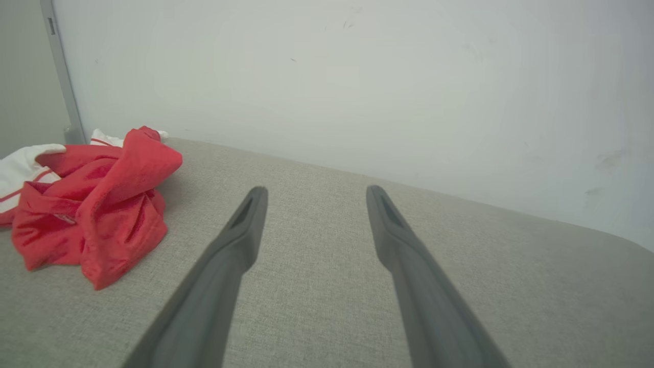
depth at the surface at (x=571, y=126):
22.9 in
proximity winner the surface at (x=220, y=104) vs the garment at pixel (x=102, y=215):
the garment at pixel (x=102, y=215)
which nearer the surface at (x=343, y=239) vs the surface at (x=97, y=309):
the surface at (x=97, y=309)
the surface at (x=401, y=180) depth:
27.1 in
